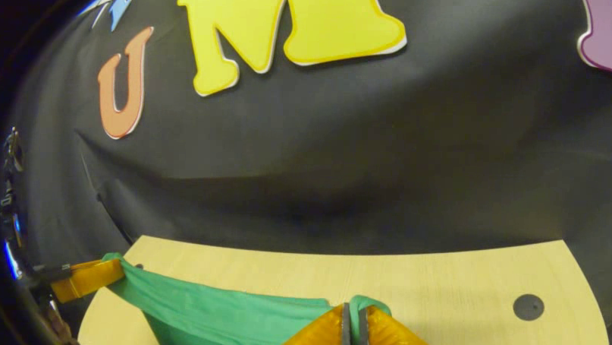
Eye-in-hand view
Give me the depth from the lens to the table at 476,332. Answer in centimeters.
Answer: 19.3 cm
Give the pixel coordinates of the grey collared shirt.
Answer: I'd need a view that shows the grey collared shirt, and this one doesn't.
